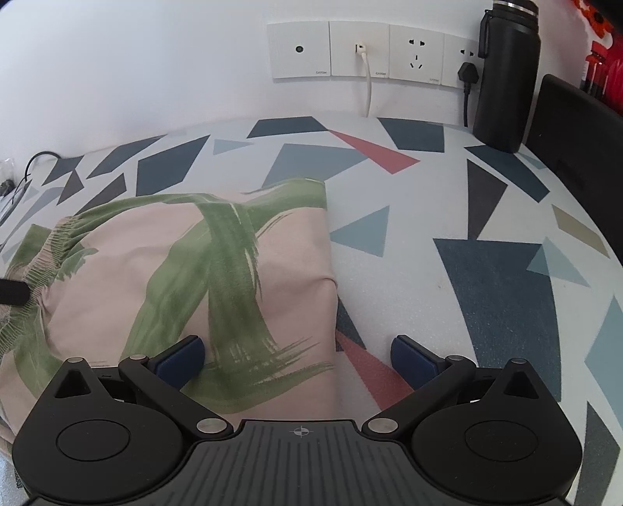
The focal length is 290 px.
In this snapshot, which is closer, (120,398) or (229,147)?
(120,398)

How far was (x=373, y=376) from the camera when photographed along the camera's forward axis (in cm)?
14.1

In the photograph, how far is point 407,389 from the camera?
133 mm

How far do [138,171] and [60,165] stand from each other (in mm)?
304

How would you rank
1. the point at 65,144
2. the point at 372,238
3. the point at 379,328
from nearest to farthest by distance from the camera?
the point at 379,328 < the point at 372,238 < the point at 65,144

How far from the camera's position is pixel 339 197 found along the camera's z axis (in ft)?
0.814

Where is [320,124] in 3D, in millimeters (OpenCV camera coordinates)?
(34, -206, 372)

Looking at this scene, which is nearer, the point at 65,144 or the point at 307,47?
the point at 307,47

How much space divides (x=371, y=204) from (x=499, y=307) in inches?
5.26

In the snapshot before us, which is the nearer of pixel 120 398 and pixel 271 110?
pixel 120 398

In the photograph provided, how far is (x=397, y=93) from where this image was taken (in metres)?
0.363

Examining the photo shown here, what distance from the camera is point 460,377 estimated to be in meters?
0.072

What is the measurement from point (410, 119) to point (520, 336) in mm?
376

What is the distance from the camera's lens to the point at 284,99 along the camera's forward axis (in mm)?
387

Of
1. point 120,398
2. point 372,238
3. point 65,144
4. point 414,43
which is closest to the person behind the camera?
point 120,398

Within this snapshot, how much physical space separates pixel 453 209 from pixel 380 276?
0.365 ft

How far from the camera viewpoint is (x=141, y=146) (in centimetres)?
39.7

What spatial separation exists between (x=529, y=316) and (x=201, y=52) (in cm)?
50.1

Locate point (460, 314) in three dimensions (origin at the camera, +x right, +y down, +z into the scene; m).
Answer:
(0.102, 0.027, 0.159)

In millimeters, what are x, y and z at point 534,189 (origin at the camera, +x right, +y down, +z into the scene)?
(288, -99, 254)

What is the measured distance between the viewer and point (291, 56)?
335 millimetres

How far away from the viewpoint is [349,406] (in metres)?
0.130

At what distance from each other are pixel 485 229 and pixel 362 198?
4.44 inches
